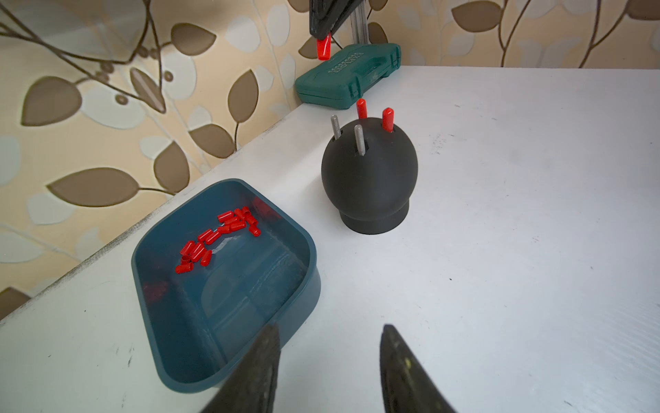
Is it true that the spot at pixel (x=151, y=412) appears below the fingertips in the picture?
Yes.
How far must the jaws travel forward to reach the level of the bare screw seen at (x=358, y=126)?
~0.170 m.
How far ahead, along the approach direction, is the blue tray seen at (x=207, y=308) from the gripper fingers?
~0.143 m.
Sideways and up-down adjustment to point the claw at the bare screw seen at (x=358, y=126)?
Right 0.028 m / up 0.051 m.
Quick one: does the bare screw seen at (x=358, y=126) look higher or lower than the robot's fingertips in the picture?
Higher.
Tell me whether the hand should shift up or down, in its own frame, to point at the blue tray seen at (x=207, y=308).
Down.
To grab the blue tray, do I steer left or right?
Left.
